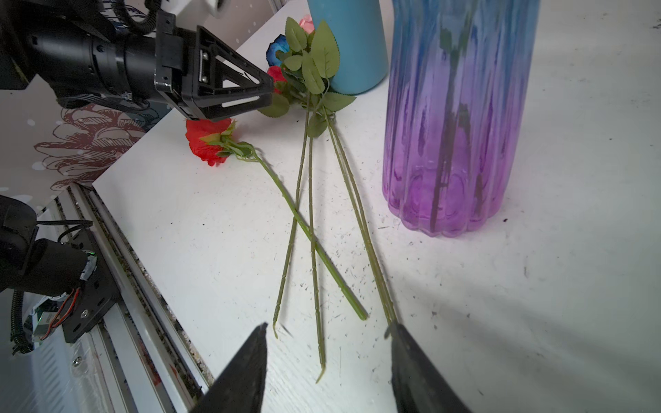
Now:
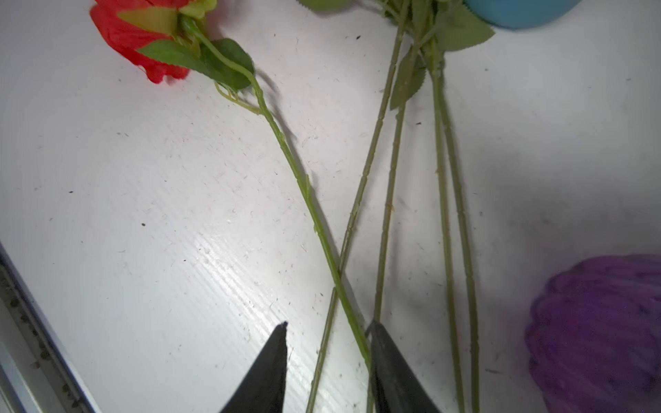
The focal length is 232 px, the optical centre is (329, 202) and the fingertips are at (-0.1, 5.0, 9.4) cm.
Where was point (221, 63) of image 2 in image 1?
[238, 148]
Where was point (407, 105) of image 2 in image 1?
[320, 136]
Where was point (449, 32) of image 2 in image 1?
[332, 103]
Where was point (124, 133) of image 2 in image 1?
[196, 192]
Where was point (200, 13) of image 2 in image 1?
[228, 132]
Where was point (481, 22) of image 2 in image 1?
[347, 96]
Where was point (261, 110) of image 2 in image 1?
[255, 158]
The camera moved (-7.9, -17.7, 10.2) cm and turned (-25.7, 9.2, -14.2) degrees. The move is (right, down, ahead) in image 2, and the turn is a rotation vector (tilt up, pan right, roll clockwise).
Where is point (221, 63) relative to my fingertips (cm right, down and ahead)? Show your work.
Same point in image 1: (238, 148)
Lens distortion: small
Without the rotation = (238, 148) rotated by (25.7, -9.2, 14.2) degrees = (195, -35)
Shift in y = -35 − 63 = -98 px
Pixels from centre = -35 − 202 = -237 px
Depth = (focal length × move down − pixels from centre × move ahead) / shift = (232 × (-17.7) − (-237) × 10.2) / (-98) = (-4106.4 − (-2417.4)) / (-98) = -1689 / (-98) = 17.2 cm
Right of the camera ≈ -8.0 cm
Down from the camera ≈ -9.7 cm
Offset = (right, down, depth) − fingertips = (-8.0, -9.7, 17.2) − (-0.1, 5.0, 9.4) = (-7.9, -14.7, 7.8) cm
Between the fingers? no
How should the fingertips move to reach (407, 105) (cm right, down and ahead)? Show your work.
Same point in image 1: (320, 136)
Lens distortion: small
Without the rotation = (320, 136) rotated by (25.7, -9.2, 14.2) degrees = (311, -11)
Shift in y = -11 − 105 = -116 px
Pixels from centre = -11 − 202 = -213 px
Depth = (focal length × move down − pixels from centre × move ahead) / shift = (232 × (-17.7) − (-213) × 10.2) / (-116) = (-4106.4 − (-2172.6)) / (-116) = -1933.8 / (-116) = 16.7 cm
Right of the camera ≈ 5.6 cm
Down from the camera ≈ -6.6 cm
Offset = (right, down, depth) − fingertips = (5.6, -6.6, 16.7) − (-0.1, 5.0, 9.4) = (5.7, -11.6, 7.3) cm
Between the fingers? no
